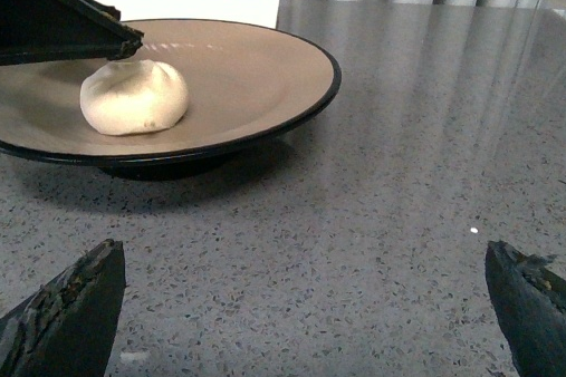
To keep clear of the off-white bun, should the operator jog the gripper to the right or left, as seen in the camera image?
Right
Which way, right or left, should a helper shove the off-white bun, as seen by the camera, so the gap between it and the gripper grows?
Left
